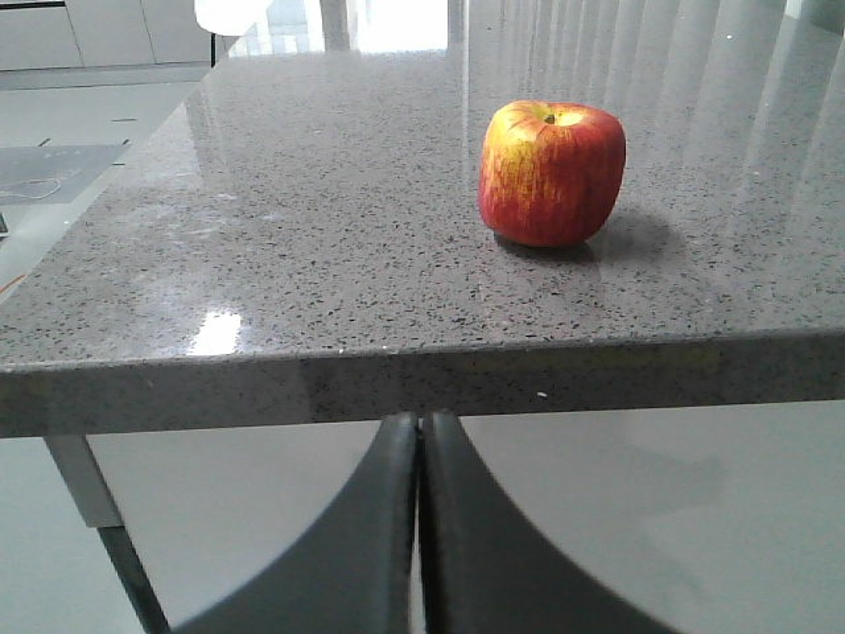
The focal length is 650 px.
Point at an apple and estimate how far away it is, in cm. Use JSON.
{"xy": [552, 157], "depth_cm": 29.1}
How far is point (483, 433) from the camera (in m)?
0.29
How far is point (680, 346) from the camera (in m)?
0.27
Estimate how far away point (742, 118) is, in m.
0.49
